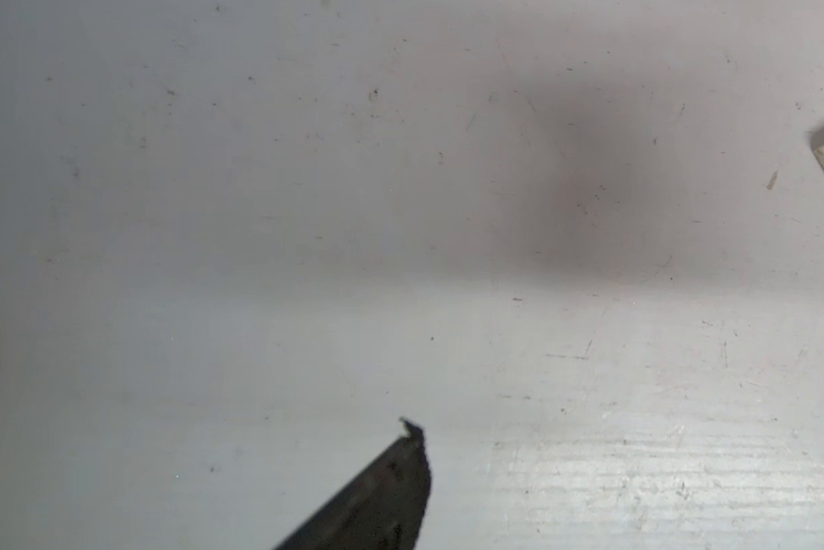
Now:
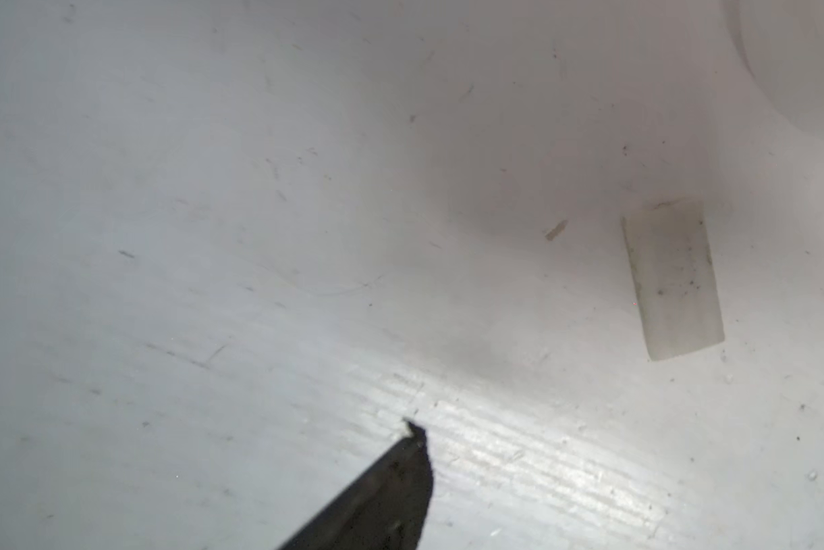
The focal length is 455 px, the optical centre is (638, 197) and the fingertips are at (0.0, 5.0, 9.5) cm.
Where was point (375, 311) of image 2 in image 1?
[675, 282]
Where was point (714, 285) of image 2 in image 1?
out of view
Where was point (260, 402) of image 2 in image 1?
[625, 371]
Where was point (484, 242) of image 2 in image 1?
[728, 207]
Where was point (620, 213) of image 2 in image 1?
[812, 150]
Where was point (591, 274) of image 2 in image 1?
[806, 202]
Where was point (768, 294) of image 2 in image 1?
out of view
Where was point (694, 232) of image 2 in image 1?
out of view
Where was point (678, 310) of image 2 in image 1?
out of view
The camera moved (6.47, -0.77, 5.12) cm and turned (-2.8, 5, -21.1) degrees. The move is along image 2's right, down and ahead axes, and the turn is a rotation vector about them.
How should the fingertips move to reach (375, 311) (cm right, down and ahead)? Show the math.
Match in image 1: (675, 282)
Lens distortion: small
With the camera's turn undone = (675, 282) rotated by (2.8, -5, 21.1) degrees = (607, 260)
Parallax in x = 607 − 375 = 232 px
Pixels from centre = 607 − 638 = -31 px
Depth = (focal length × move right − pixels from centre × move ahead) / parallax = (455 × 6.47 − (-31) × 5.12) / 232 = (2943.85 − (-158.72)) / 232 = 3102.57 / 232 = 13.4 cm
Right of the camera ≈ -7.8 cm
Down from the camera ≈ 3.2 cm
Offset = (right, down, depth) − fingertips = (-7.8, 3.2, 13.4) − (0.0, 5.0, 9.5) = (-7.8, -1.8, 3.9) cm
Between the fingers? no
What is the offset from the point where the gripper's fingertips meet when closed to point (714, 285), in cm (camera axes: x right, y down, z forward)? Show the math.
Match in image 1: out of view, so can't triangulate
Estimated depth ≈ 14.2 cm
Right of the camera = (x − centre x) × depth / focal length = (714 − 638) × 14.2 / 455 = 2.4 cm
Down from the camera = (y − centre y) × depth / focal length = (285 − 197) × 14.2 / 455 = 2.7 cm
Offset = (right, down, depth) − fingertips = (2.4, 2.7, 14.2) − (0.0, 5.0, 9.5) = (2.4, -2.3, 4.7) cm
Between the fingers? no
